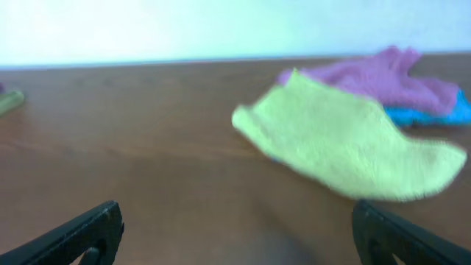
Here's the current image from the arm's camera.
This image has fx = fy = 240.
TCP to the cloth seen at (346, 143) along tool axis (meters) = 0.199
the cloth seen at (346, 143) left-right offset (meters; count right as positive) = 0.143
